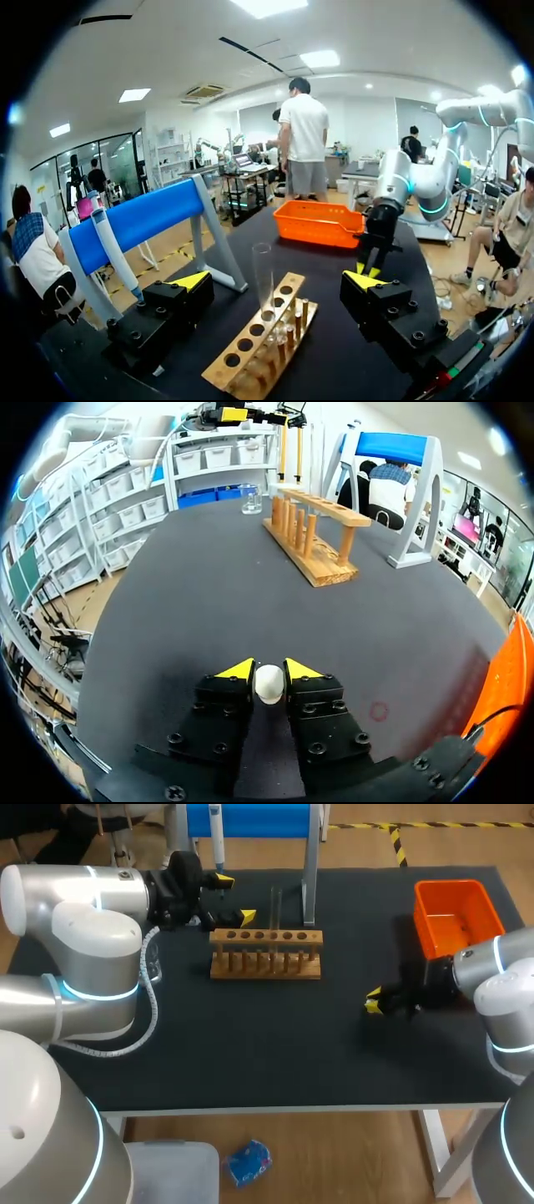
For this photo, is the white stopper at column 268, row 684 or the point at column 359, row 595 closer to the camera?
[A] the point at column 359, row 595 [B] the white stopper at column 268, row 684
[B] the white stopper at column 268, row 684

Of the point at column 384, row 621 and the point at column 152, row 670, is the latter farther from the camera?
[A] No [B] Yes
[A] No

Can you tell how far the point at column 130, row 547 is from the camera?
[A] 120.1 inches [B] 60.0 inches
[B] 60.0 inches

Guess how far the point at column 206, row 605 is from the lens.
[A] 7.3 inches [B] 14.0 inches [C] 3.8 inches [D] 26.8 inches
[A] 7.3 inches

